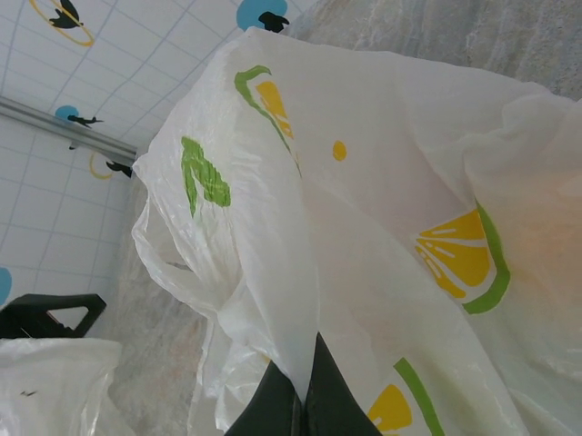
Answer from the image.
[INFO] the point at (483,105) camera range: 25.1 cm.
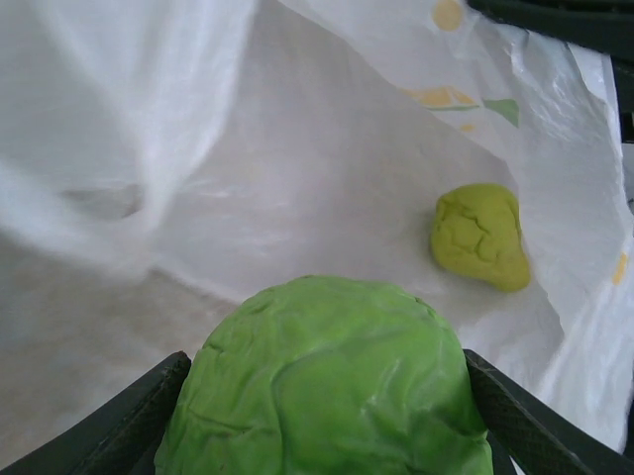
[INFO] the point at (250,87) camera range: 27.4 cm.
